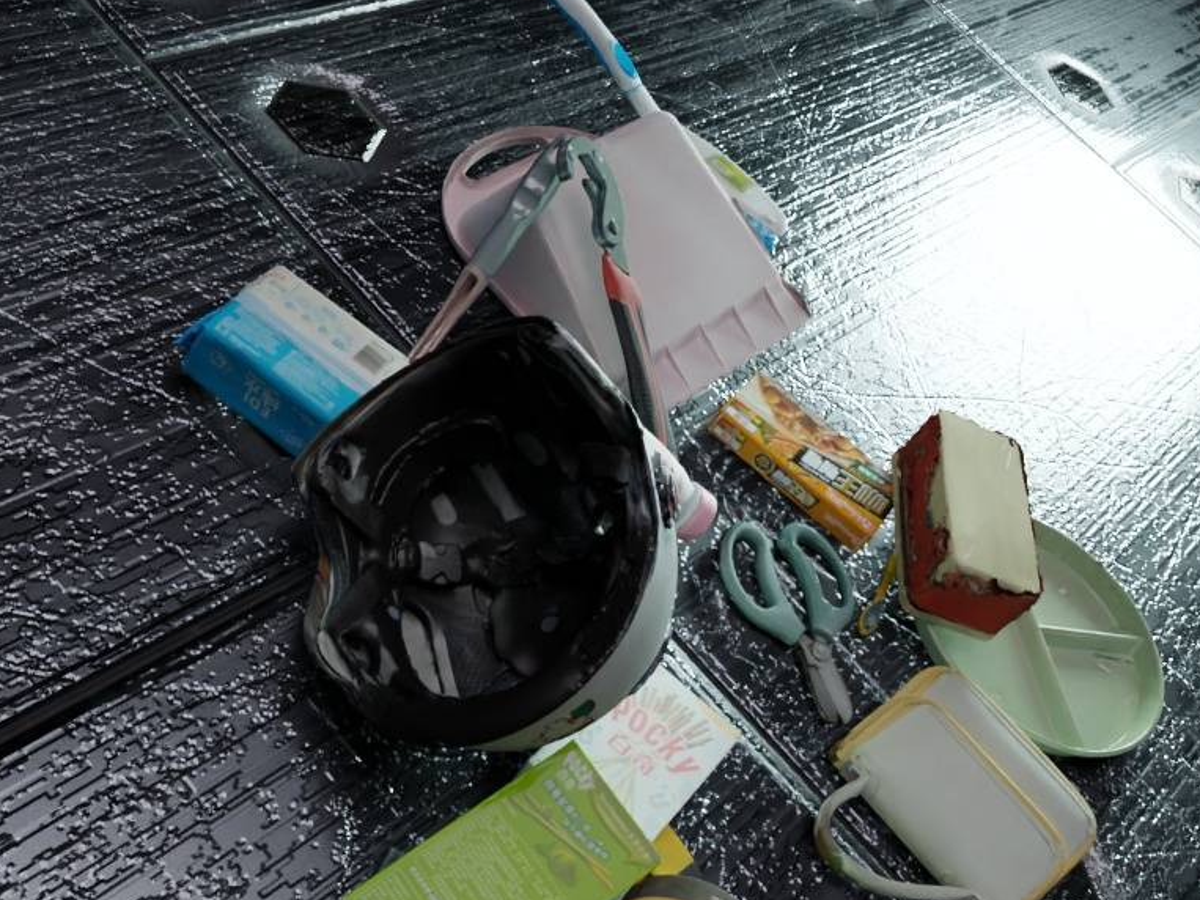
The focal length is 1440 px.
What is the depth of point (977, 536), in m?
1.050
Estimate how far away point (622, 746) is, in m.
0.869
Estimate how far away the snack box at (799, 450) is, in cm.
113.7
